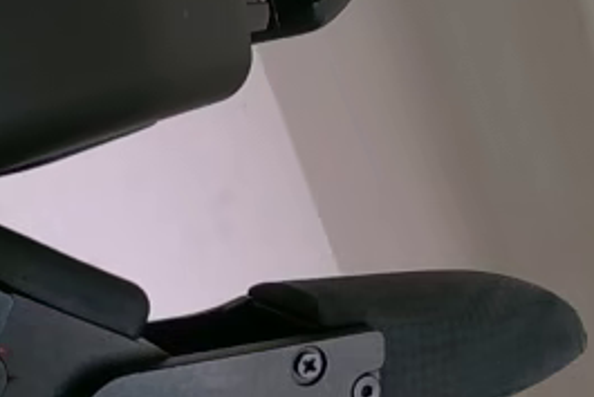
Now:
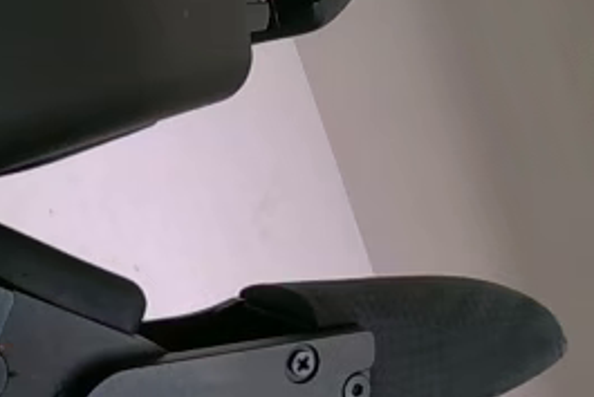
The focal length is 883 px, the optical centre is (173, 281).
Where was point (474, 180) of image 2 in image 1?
[435, 172]
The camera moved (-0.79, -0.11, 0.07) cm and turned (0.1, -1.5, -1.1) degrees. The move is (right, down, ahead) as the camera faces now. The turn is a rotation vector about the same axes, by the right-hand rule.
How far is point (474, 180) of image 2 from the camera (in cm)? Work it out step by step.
Match in image 1: (435, 172)
Lens distortion: small
With the camera's turn undone = (435, 172) rotated by (-0.1, 1.5, 1.1) degrees = (462, 178)
Parallax in x = 462 - 474 = -12 px
Pixels from centre = 462 - 173 = 289 px
Depth = (focal length * move right - pixels from centre * move ahead) / parallax = (883 * (-0.79) - 289 * 0.07) / (-12) = (-697.57 - 20.23) / (-12) = -717.8 / (-12) = 59.8 cm
